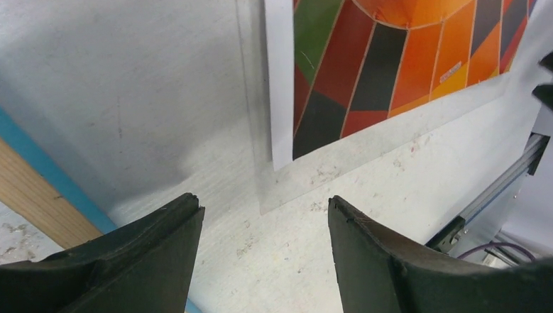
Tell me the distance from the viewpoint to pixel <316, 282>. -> 30.5 cm
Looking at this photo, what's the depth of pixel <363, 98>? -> 20.9 cm
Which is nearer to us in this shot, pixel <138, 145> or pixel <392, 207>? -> pixel <138, 145>
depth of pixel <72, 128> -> 11.9 cm
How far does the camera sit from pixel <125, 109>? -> 12.7 cm
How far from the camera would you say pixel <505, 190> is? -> 52.8 cm
